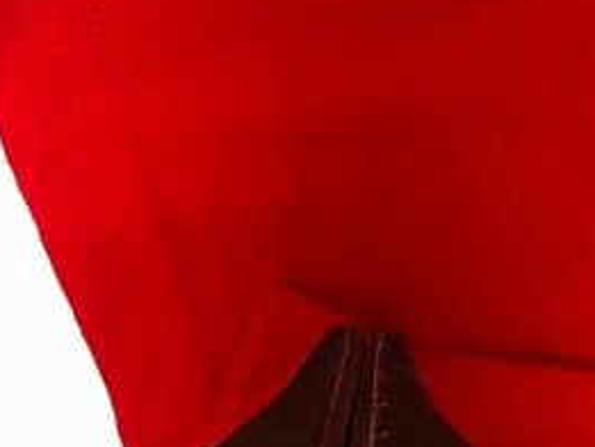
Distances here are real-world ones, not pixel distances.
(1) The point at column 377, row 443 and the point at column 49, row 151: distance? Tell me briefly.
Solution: It's about 0.086 metres.
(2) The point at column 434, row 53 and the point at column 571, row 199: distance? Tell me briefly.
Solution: It's about 0.032 metres.
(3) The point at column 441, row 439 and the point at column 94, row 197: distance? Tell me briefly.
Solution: It's about 0.085 metres.
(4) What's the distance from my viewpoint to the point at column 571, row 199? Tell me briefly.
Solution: About 0.139 metres from the camera.
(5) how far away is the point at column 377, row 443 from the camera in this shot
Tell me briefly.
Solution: Its depth is about 0.093 metres.
